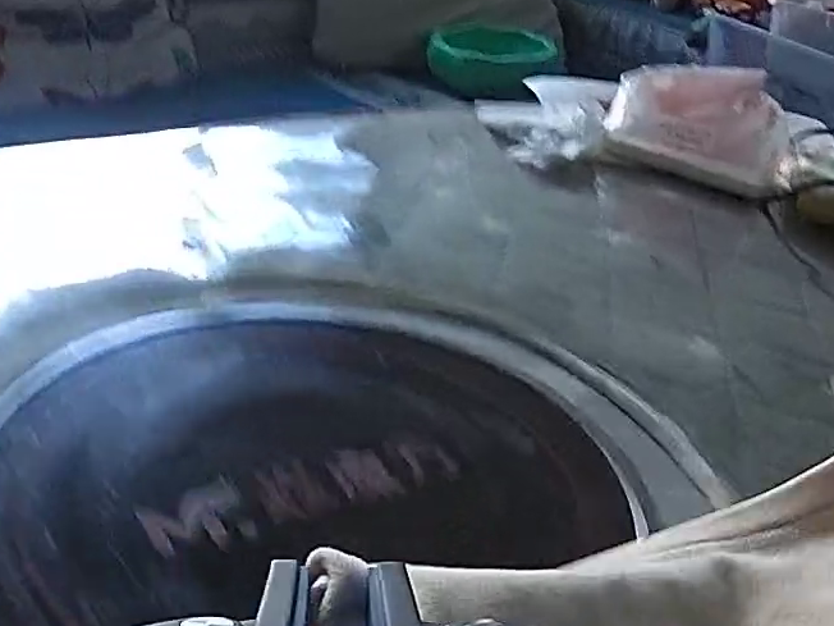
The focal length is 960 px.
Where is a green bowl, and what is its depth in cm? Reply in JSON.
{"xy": [484, 63], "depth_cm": 174.3}
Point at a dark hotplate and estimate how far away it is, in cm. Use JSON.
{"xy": [136, 484], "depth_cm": 31.5}
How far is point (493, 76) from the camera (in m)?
1.746
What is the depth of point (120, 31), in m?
1.727
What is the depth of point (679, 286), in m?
0.476
